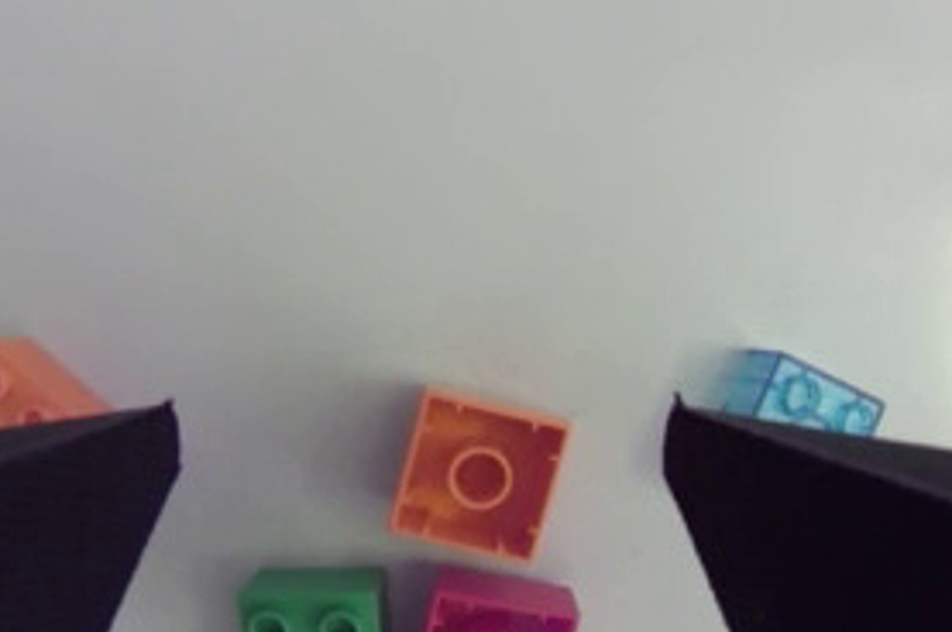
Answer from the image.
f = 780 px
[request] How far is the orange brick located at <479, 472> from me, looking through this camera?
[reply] 6.4 in.
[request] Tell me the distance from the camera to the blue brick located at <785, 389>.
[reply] 6.0 in.
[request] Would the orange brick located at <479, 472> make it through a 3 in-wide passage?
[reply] Yep.
